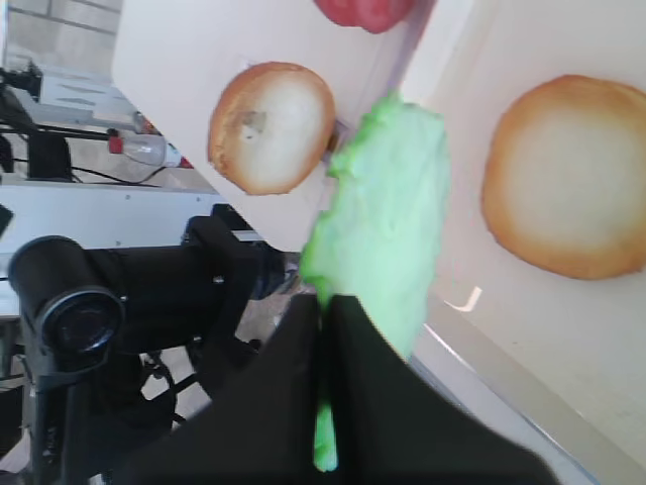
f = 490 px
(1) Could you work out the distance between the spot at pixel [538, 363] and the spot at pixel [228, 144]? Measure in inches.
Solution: 9 in.
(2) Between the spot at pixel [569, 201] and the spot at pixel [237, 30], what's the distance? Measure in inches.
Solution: 13 in.
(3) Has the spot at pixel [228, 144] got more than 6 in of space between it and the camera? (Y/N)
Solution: Y.
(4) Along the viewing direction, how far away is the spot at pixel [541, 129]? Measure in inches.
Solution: 10 in.
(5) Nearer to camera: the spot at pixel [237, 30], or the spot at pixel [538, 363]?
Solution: The spot at pixel [538, 363].
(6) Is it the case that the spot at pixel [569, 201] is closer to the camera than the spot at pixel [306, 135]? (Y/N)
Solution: Y.
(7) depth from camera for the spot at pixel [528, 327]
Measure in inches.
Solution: 11 in.
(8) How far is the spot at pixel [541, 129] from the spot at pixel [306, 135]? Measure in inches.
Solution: 6 in.
